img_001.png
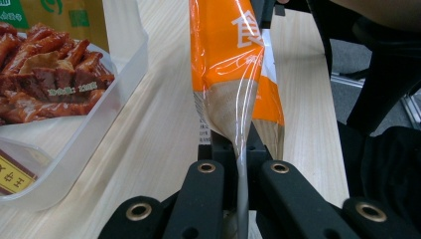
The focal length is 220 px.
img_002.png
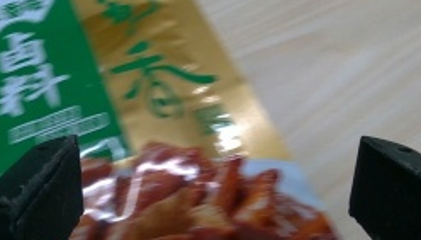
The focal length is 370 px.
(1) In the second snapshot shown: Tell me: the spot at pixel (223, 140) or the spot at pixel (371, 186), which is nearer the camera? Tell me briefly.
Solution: The spot at pixel (371, 186) is the nearer one.
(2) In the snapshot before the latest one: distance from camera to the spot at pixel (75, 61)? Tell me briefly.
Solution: I'd say 7.9 inches.
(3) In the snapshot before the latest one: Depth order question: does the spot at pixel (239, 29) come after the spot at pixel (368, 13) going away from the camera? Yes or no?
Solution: no
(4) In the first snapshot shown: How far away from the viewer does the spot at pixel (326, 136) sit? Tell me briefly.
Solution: Looks like 10.3 inches.
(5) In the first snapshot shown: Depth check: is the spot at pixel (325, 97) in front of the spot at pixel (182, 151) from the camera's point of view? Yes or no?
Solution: no
